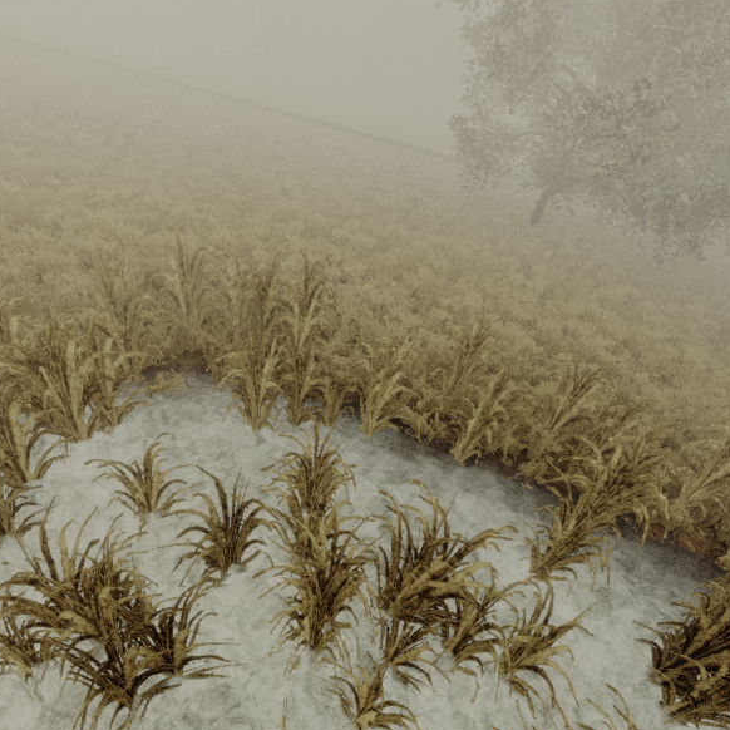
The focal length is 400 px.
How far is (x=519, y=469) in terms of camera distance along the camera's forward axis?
19.2 feet

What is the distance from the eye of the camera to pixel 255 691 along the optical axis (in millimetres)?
3584

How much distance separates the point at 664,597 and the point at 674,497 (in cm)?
175

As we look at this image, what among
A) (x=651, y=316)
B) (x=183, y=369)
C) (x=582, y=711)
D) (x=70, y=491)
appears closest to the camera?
(x=582, y=711)

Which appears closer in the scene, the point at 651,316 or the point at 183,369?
the point at 183,369

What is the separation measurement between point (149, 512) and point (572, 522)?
4.28m

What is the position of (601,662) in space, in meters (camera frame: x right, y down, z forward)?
(2.45, 3.08, 4.18)

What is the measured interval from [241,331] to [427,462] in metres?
3.28

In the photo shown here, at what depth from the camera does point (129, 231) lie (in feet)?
26.2

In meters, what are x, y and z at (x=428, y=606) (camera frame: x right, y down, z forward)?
(0.60, 2.28, 3.85)

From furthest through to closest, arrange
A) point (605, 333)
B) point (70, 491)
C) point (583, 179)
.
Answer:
1. point (583, 179)
2. point (605, 333)
3. point (70, 491)

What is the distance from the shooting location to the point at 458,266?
36.3ft

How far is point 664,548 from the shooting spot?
527 centimetres

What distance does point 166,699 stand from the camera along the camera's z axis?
344cm

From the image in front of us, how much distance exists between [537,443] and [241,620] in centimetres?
442

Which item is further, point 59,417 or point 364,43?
point 364,43

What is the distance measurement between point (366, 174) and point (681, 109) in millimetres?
12721

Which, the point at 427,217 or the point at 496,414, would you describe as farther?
the point at 427,217

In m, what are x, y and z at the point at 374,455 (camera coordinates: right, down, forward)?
(0.14, 1.26, 5.60)

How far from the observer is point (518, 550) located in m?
4.94

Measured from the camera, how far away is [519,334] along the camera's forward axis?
26.2 feet
